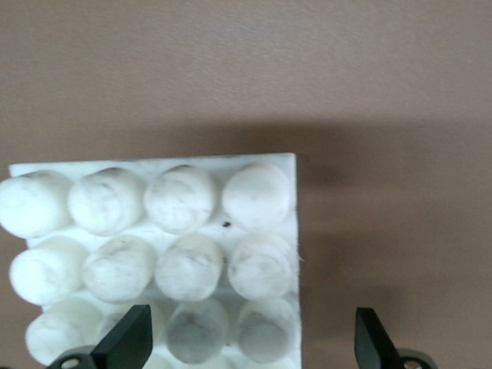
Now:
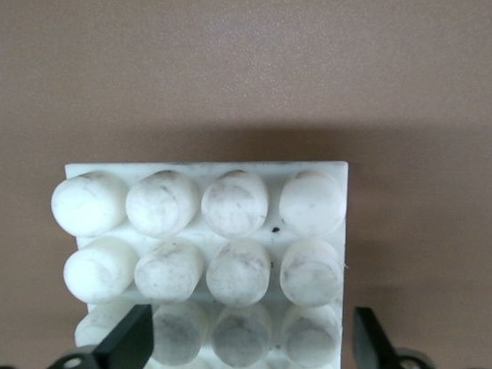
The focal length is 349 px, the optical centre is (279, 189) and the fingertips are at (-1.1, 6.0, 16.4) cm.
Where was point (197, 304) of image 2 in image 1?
[152, 302]
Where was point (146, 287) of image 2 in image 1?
[94, 286]
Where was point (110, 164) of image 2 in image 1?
[56, 163]
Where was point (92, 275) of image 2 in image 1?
[38, 275]
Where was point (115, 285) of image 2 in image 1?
[63, 286]
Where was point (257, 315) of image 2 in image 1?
[210, 311]
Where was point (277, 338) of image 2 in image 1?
[231, 334]
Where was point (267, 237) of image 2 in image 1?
[218, 232]
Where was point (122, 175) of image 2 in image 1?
[68, 174]
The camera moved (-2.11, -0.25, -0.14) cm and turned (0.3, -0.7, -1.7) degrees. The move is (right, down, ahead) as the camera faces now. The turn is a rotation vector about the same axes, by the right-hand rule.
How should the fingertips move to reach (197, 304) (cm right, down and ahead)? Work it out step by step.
Same point in image 1: (152, 302)
Lens distortion: small
With the camera's turn undone = (152, 302) rotated by (-0.3, 0.7, 1.7) degrees = (153, 300)
Shift in x = 153 - 197 = -44 px
Pixels from centre = 153 - 279 = -126 px
Depth = (focal length * move right - pixels from centre * move ahead) / shift = (349 * (-2.11) - (-126) * (-0.14)) / (-44) = (-736.39 - 17.64) / (-44) = -754.03 / (-44) = 17.1 cm
Right of the camera = (x - centre x) * depth / focal length = (197 - 279) * 17.1 / 349 = -4.0 cm
Down from the camera = (y - centre y) * depth / focal length = (304 - 189) * 17.1 / 349 = 5.6 cm
Offset = (right, down, depth) - fingertips = (-4.0, 5.6, 17.1) - (-1.1, 6.0, 16.4) = (-2.9, -0.4, 0.7) cm
Would the fingertips close on that exact spot? maybe
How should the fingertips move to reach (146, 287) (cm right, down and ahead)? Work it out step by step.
Same point in image 1: (94, 286)
Lens distortion: small
With the camera's turn undone = (94, 286) rotated by (-0.3, 0.7, 1.7) degrees = (96, 282)
Shift in x = 96 - 146 = -50 px
Pixels from centre = 96 - 279 = -183 px
Depth = (focal length * move right - pixels from centre * move ahead) / shift = (349 * (-2.11) - (-183) * (-0.14)) / (-50) = (-736.39 - 25.62) / (-50) = -762.01 / (-50) = 15.2 cm
Right of the camera = (x - centre x) * depth / focal length = (146 - 279) * 15.2 / 349 = -5.8 cm
Down from the camera = (y - centre y) * depth / focal length = (287 - 189) * 15.2 / 349 = 4.3 cm
Offset = (right, down, depth) - fingertips = (-5.8, 4.3, 15.2) - (-1.1, 6.0, 16.4) = (-4.7, -1.7, -1.2) cm
Would the fingertips close on that exact spot? no
